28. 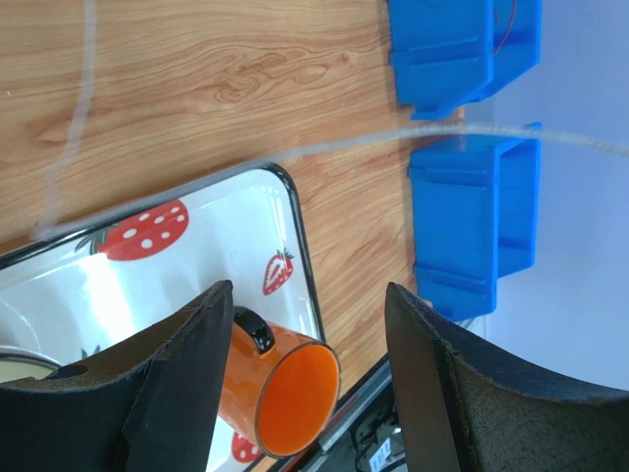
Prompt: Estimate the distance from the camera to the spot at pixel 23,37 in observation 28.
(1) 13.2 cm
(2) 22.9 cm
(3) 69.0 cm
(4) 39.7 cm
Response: (2) 22.9 cm

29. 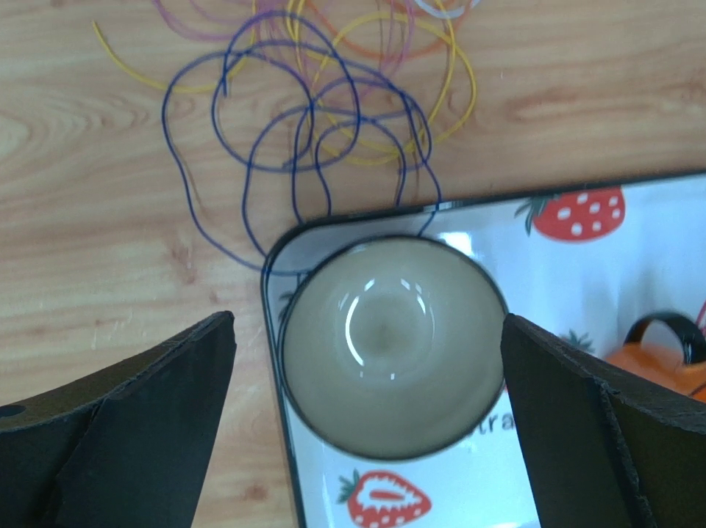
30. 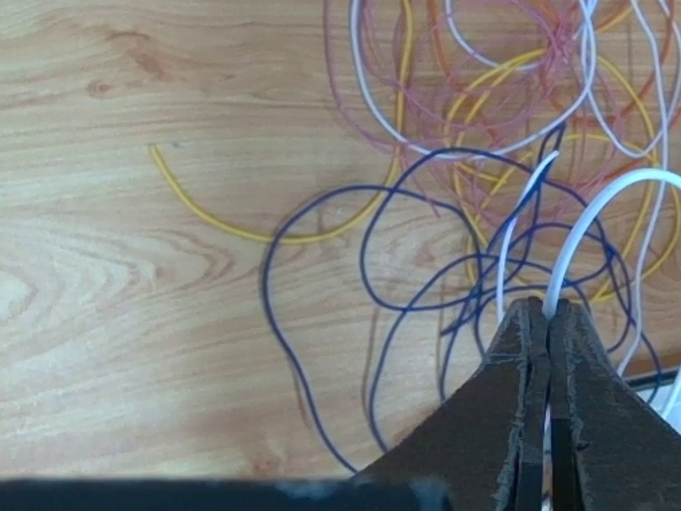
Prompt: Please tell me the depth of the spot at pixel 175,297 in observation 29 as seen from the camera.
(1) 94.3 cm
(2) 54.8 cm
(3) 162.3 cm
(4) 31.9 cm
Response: (4) 31.9 cm

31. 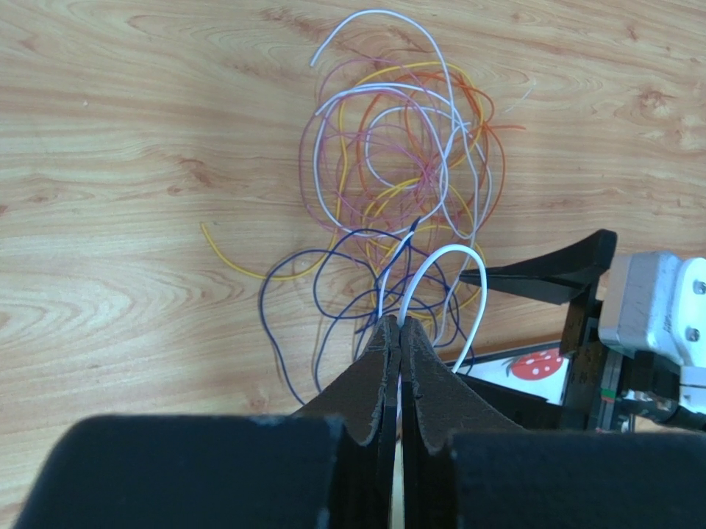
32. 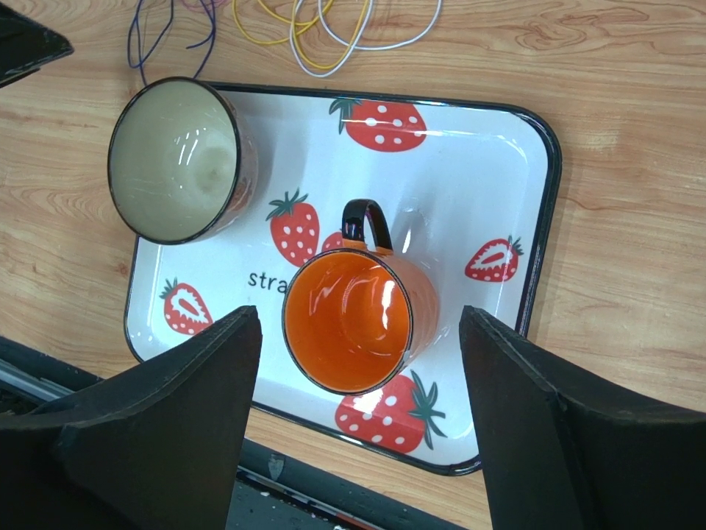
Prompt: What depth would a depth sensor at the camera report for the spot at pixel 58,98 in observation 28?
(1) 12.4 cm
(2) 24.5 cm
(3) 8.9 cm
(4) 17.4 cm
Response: (2) 24.5 cm

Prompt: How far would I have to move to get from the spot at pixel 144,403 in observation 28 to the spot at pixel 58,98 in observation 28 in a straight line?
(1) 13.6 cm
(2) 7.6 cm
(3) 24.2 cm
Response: (3) 24.2 cm

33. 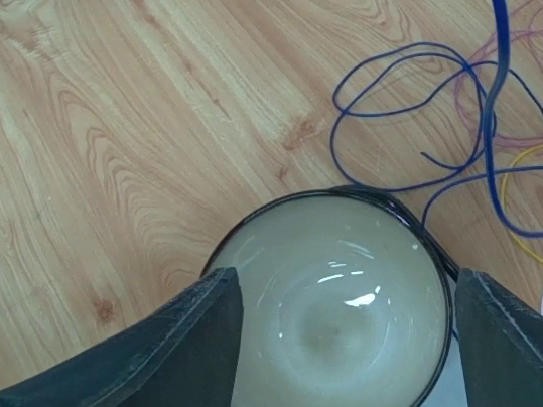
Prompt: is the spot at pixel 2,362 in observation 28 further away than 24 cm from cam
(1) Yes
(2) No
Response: (2) No

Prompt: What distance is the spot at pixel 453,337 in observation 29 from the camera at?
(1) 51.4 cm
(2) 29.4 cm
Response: (2) 29.4 cm

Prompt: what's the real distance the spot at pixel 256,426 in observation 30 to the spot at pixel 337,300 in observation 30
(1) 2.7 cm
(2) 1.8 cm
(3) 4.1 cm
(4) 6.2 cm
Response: (4) 6.2 cm

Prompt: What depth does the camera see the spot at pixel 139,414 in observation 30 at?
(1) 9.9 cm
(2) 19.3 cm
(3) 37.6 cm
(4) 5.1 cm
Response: (3) 37.6 cm

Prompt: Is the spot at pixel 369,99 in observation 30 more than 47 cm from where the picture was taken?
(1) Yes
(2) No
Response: (2) No

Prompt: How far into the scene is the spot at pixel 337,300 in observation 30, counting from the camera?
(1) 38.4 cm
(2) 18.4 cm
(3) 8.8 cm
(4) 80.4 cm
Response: (1) 38.4 cm

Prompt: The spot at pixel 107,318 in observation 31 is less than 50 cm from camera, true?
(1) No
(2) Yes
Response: (2) Yes

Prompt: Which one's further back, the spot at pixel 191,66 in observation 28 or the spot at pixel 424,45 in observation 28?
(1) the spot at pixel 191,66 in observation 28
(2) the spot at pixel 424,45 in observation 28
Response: (2) the spot at pixel 424,45 in observation 28

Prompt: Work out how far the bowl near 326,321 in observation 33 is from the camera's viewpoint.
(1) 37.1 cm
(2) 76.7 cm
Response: (1) 37.1 cm

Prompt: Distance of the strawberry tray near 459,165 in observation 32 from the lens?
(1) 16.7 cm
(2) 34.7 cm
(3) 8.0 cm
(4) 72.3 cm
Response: (2) 34.7 cm

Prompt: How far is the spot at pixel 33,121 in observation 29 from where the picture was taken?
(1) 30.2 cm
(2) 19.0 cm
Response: (1) 30.2 cm

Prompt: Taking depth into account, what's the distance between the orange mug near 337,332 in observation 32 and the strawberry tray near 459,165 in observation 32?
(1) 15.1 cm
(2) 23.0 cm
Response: (1) 15.1 cm

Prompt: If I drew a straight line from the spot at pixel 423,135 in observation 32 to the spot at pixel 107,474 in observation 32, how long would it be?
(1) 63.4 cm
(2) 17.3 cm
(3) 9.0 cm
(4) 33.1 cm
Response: (4) 33.1 cm

